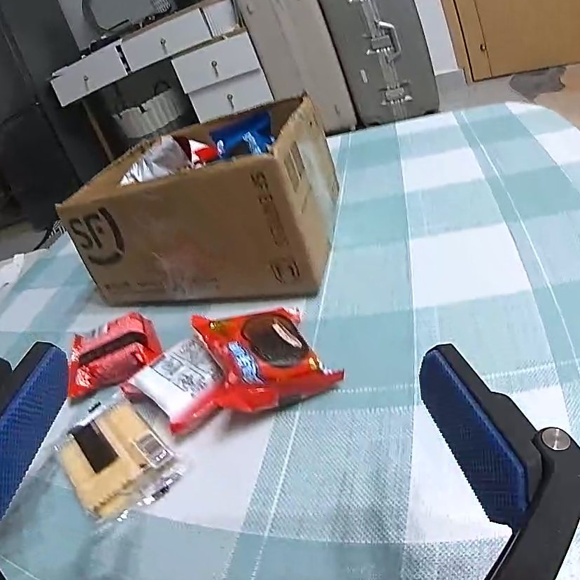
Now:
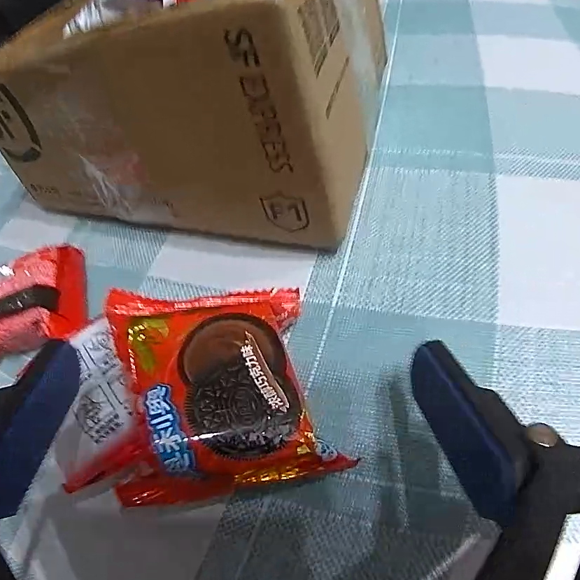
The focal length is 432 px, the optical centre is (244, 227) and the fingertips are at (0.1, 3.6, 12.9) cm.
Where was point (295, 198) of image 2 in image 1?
[290, 260]
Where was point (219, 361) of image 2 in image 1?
[264, 332]
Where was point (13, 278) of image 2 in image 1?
[110, 332]
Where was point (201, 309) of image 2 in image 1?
[249, 315]
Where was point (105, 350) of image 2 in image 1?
[190, 352]
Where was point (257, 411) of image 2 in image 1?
[288, 350]
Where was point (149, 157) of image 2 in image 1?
[204, 249]
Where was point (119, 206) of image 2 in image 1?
[178, 289]
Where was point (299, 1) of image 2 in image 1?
[284, 156]
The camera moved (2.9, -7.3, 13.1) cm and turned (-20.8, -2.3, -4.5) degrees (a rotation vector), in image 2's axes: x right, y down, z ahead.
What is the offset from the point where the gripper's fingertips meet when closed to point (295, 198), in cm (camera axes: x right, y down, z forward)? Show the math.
Match in image 1: (290, 260)
Lens distortion: small
Without the rotation = (290, 260) rotated by (20.8, 2.3, 4.5) degrees = (313, 104)
Disparity in y = 104 − 198 = -94 px
Pixels from centre = 104 − 227 = -123 px
Depth = (focal length × move down − pixels from centre × move ahead) ÷ disparity = (432 × (-7.3) − (-123) × 13.1) ÷ (-94) = (-3153.6 − (-1611.3)) ÷ (-94) = -1542.3 ÷ (-94) = 16.4 cm
Right of the camera = (x − centre x) × depth ÷ focal length = (295 − 244) × 16.4 ÷ 432 = 1.9 cm
Down from the camera = (y − centre y) × depth ÷ focal length = (198 − 227) × 16.4 ÷ 432 = -1.1 cm
Offset = (right, down, depth) − fingertips = (1.9, -1.1, 16.4) − (0.1, 3.6, 12.9) = (1.8, -4.7, 3.5) cm
Between the fingers? no
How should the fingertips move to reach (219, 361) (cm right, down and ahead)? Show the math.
Match in image 1: (264, 332)
Lens distortion: small
Without the rotation = (264, 332) rotated by (20.8, 2.3, 4.5) degrees = (279, 175)
Disparity in y = 175 − 361 = -186 px
Pixels from centre = 175 − 227 = -52 px
Depth = (focal length × move down − pixels from centre × move ahead) ÷ disparity = (432 × (-7.3) − (-52) × 13.1) ÷ (-186) = (-3153.6 − (-681.2)) ÷ (-186) = -2472.4 ÷ (-186) = 13.3 cm
Right of the camera ≈ -0.8 cm
Down from the camera ≈ 4.3 cm
Offset = (right, down, depth) − fingertips = (-0.8, 4.3, 13.3) − (0.1, 3.6, 12.9) = (-0.9, 0.7, 0.4) cm
Between the fingers? yes
